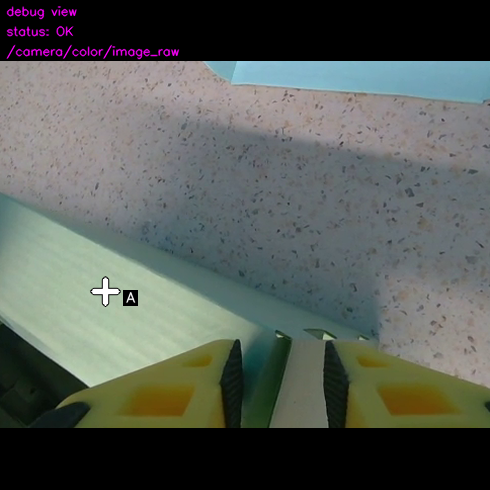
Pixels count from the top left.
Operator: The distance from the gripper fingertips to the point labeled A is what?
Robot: Roughly 5.9 cm.
